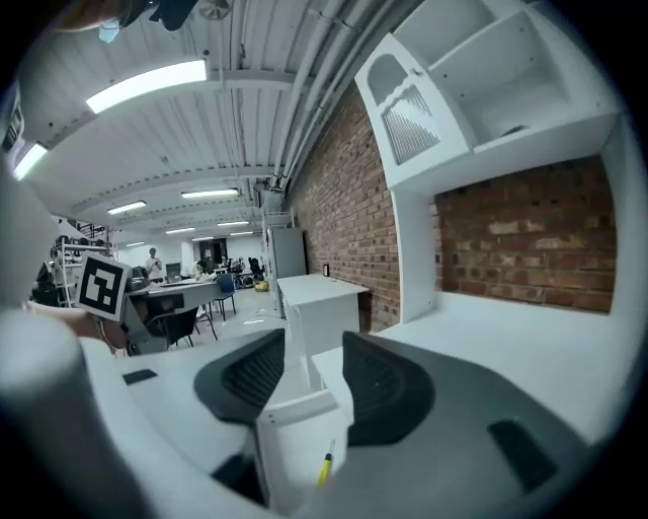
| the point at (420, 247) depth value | 55.0 cm |
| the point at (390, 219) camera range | 90.1 cm |
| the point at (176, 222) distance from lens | 369.1 cm |
